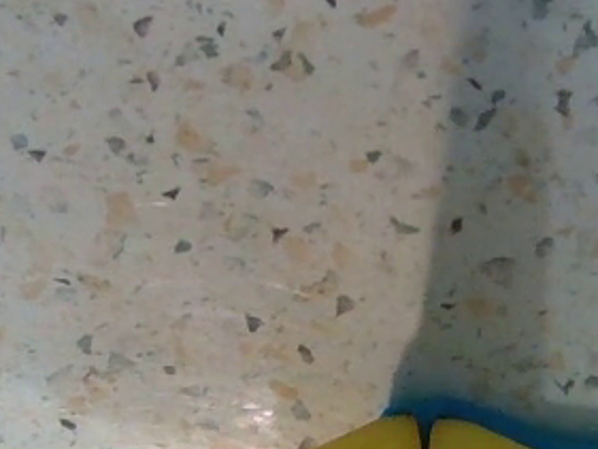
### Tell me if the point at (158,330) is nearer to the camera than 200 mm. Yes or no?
yes

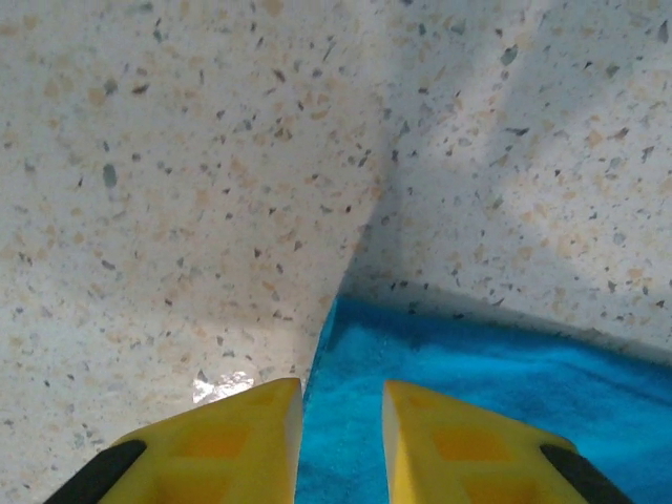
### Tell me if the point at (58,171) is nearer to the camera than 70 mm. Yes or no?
no

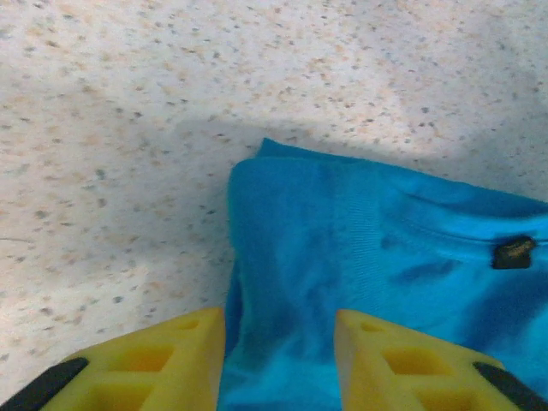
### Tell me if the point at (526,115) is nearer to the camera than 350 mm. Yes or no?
yes

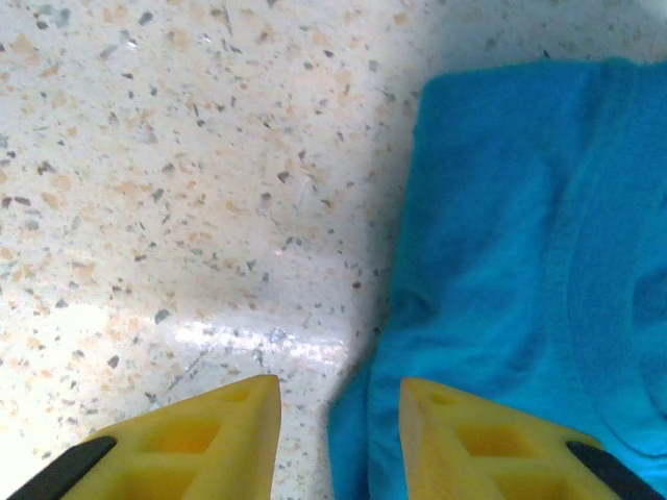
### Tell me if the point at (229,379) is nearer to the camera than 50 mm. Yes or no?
no

